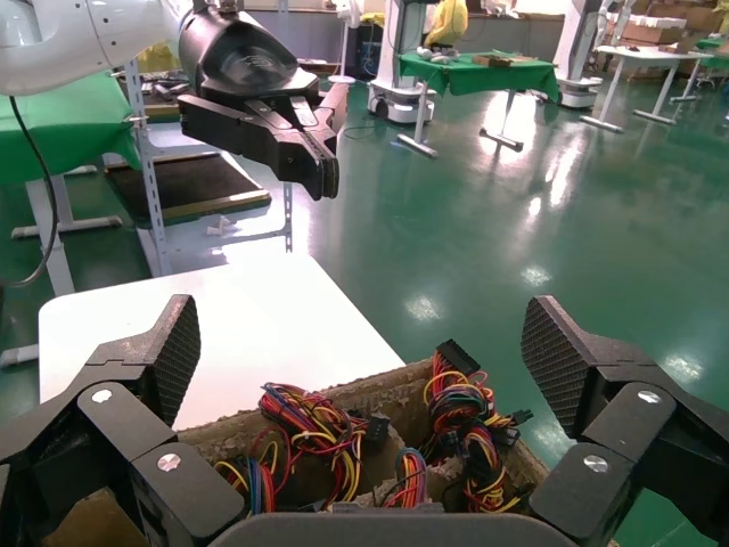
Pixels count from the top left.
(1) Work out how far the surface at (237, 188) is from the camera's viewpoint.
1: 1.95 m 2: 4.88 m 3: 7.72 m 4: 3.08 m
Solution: 1: 1.95 m
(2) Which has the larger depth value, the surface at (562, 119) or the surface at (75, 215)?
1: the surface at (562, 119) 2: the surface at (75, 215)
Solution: 1: the surface at (562, 119)
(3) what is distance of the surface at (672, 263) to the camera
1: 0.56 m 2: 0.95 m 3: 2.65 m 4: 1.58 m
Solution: 3: 2.65 m
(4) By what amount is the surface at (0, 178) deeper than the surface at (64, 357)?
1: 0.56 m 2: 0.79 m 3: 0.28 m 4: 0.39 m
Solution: 4: 0.39 m
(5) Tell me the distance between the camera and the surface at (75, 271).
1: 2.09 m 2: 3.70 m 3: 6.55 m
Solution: 1: 2.09 m
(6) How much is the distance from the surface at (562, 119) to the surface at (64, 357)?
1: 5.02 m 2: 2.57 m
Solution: 1: 5.02 m
